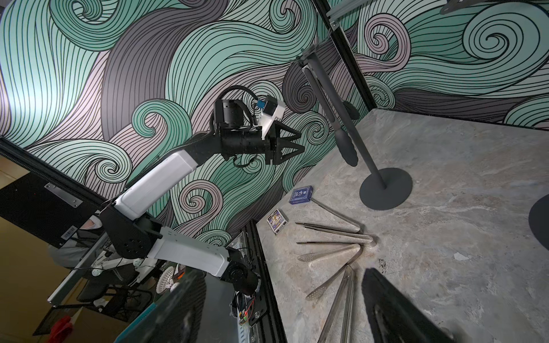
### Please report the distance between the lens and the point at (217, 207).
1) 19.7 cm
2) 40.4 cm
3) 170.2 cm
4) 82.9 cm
4

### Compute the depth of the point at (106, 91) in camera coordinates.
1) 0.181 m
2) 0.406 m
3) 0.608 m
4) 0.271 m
3

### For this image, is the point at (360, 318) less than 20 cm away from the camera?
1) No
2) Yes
1

